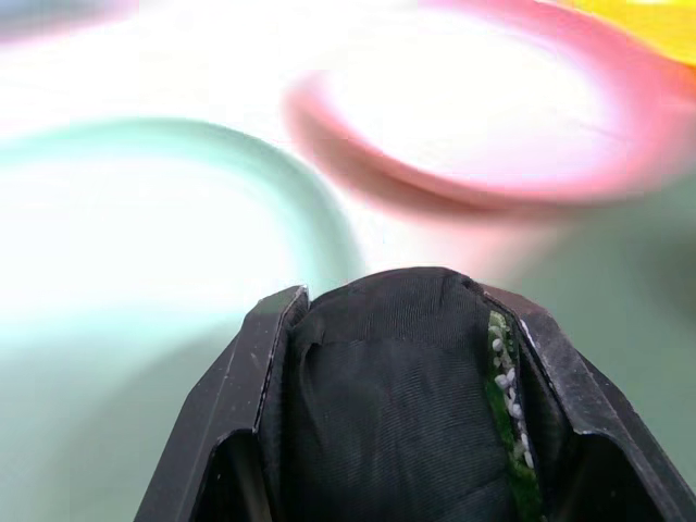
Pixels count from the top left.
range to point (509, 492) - 0.063 m.
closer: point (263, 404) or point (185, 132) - Point (263, 404).
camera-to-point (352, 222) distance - 0.178 m.
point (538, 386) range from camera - 0.066 m.
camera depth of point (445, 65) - 0.257 m.
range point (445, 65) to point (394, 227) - 0.137 m.
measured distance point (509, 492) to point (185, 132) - 0.202 m.
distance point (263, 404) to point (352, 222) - 0.121 m.
